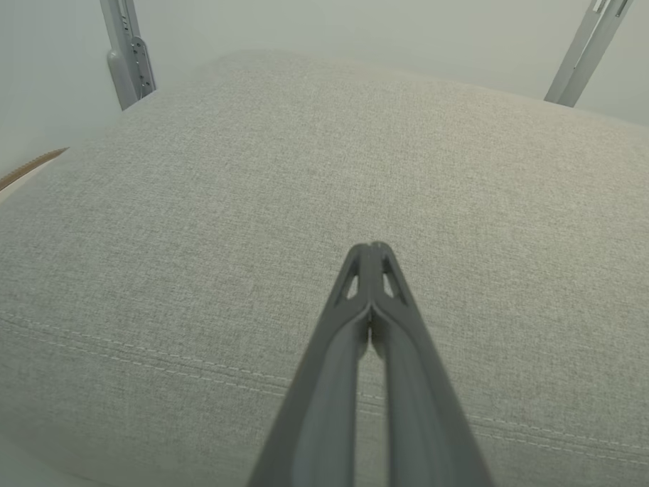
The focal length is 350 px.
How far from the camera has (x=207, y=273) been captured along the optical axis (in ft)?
0.700

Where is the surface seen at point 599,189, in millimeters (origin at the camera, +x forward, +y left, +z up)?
(285, -247, 48)

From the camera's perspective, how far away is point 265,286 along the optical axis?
0.210 m

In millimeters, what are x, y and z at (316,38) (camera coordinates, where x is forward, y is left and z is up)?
(760, 17, 457)

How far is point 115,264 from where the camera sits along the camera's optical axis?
8.45 inches

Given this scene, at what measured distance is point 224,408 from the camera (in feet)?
0.632

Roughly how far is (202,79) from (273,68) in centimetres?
8.8

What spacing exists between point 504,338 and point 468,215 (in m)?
0.096

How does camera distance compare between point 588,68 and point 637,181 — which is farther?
point 588,68

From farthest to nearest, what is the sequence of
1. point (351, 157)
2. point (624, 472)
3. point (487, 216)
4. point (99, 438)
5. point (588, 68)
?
point (588, 68)
point (351, 157)
point (487, 216)
point (99, 438)
point (624, 472)

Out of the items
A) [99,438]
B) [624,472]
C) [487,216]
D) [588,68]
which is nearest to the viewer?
[624,472]

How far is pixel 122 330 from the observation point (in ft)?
0.650

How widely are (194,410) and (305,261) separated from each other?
0.336 feet

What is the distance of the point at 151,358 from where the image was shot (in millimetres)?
195

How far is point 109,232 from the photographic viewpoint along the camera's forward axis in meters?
0.227

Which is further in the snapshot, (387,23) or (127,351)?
(387,23)

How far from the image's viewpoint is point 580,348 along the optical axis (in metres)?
0.194

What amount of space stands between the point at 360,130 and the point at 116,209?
0.682ft

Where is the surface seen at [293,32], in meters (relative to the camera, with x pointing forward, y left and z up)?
(0.763, 0.068, 0.472)

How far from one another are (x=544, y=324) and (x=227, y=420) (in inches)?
7.66

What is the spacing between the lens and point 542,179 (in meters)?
0.288

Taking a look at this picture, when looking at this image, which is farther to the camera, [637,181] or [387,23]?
[387,23]

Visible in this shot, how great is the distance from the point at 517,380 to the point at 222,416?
6.49 inches
